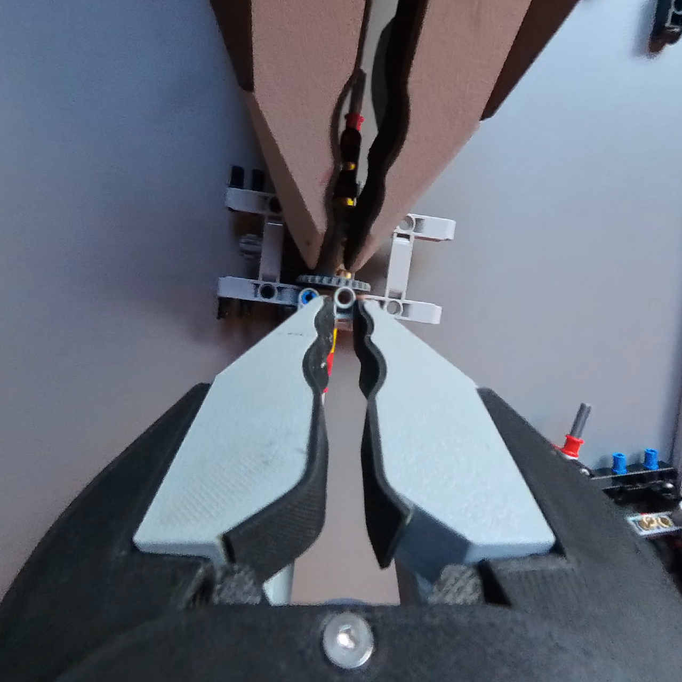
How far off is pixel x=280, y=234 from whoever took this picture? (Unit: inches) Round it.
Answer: It's roughly 6 in from the lens.
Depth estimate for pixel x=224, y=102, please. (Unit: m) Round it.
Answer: The camera is 0.17 m from pixel x=224, y=102.
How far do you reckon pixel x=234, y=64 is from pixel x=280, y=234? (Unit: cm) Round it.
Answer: Around 7 cm.
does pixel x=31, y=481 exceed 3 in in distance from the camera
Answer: Yes
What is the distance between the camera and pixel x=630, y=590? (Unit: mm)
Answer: 58 mm.
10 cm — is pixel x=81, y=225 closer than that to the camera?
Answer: No
